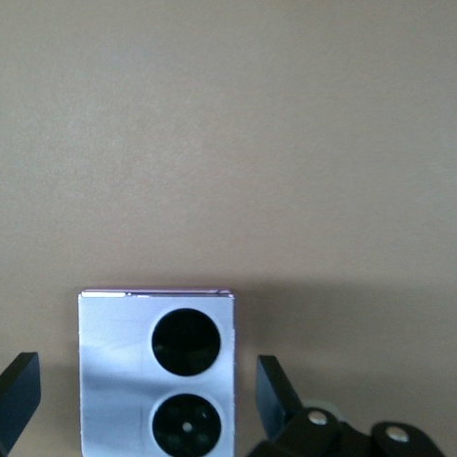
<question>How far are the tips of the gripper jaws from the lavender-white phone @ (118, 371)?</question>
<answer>2.1 centimeters</answer>
